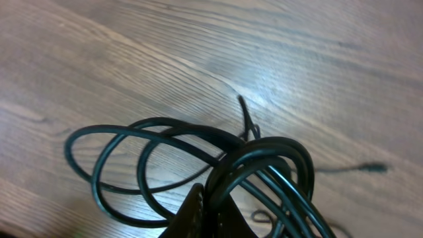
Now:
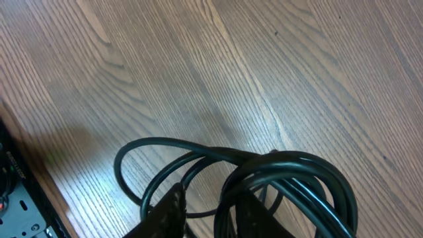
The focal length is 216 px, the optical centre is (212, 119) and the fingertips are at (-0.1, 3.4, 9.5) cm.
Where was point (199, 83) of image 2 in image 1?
[138, 97]
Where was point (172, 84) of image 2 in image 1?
[118, 114]
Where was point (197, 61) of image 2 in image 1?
[123, 81]
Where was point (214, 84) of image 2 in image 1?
[150, 89]
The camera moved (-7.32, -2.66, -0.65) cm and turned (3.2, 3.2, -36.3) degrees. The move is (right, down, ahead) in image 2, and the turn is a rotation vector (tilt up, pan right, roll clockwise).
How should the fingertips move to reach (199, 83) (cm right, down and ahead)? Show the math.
In image 1: (138, 97)
Lens distortion: small
Corrected for the turn = (138, 97) rotated by (-3.2, -3.2, 36.3) degrees = (150, 65)
Parallax in x = 150 − 199 = -49 px
Pixels from centre = 150 − 212 = -62 px
Depth = (focal length × move right − pixels from centre × move ahead) ÷ parallax = (216 × (-7.32) − (-62) × (-0.65)) ÷ (-49) = (-1581.12 − 40.3) ÷ (-49) = -1621.42 ÷ (-49) = 33.1 cm
Right of the camera = (x − centre x) × depth ÷ focal length = (199 − 212) × 33.1 ÷ 216 = -2.0 cm
Down from the camera = (y − centre y) × depth ÷ focal length = (83 − 119) × 33.1 ÷ 216 = -5.5 cm
Offset = (right, down, depth) − fingertips = (-2.0, -5.5, 33.1) − (-0.1, 3.4, 9.5) = (-1.9, -8.9, 23.6) cm
If I closed now, would that point be between the fingertips? no
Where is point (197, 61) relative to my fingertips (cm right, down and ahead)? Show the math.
In image 1: (123, 81)
Lens distortion: small
Corrected for the turn = (123, 81) rotated by (-3.2, -3.2, 36.3) degrees = (148, 43)
Parallax in x = 148 − 197 = -49 px
Pixels from centre = 148 − 212 = -64 px
Depth = (focal length × move right − pixels from centre × move ahead) ÷ parallax = (216 × (-7.32) − (-64) × (-0.65)) ÷ (-49) = (-1581.12 − 41.6) ÷ (-49) = -1622.72 ÷ (-49) = 33.1 cm
Right of the camera = (x − centre x) × depth ÷ focal length = (197 − 212) × 33.1 ÷ 216 = -2.3 cm
Down from the camera = (y − centre y) × depth ÷ focal length = (61 − 119) × 33.1 ÷ 216 = -8.9 cm
Offset = (right, down, depth) − fingertips = (-2.3, -8.9, 33.1) − (-0.1, 3.4, 9.5) = (-2.2, -12.3, 23.6) cm
If I closed now, would that point be between the fingertips? no
